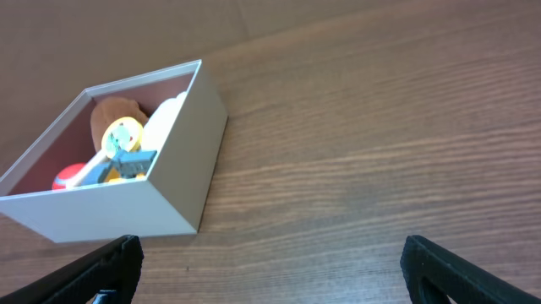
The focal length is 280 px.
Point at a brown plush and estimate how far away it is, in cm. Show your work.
Location: (115, 108)
Opposite edges: (91, 130), (138, 104)
Apparent size = sqrt((138 - 91)^2 + (130 - 104)^2) = 54 px
True size: about 6.8 cm
Depth = focal length * true size / apparent size = 280 * 6.8 / 54 = 35.3 cm
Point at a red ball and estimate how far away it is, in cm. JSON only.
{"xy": [68, 172], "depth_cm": 31.3}
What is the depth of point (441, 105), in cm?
30.4
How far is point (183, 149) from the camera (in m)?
0.28
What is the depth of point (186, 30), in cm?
57.7
